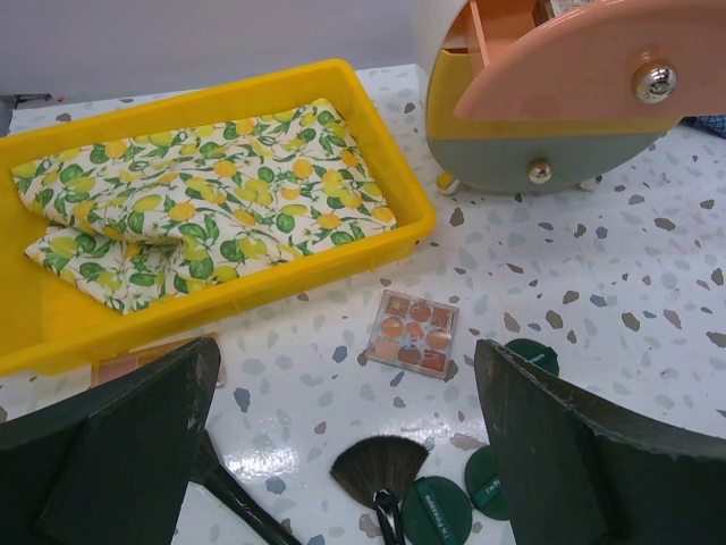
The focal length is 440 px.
[request] Looking at this photo's reflection in a mirror, which side of the picture is the leaf-patterned cloth at (172, 212) on, right or left?
[reply] right
[request] Which way should I slide the crop box to centre the leaf-patterned cloth at (172, 212), left or right?
[reply] left
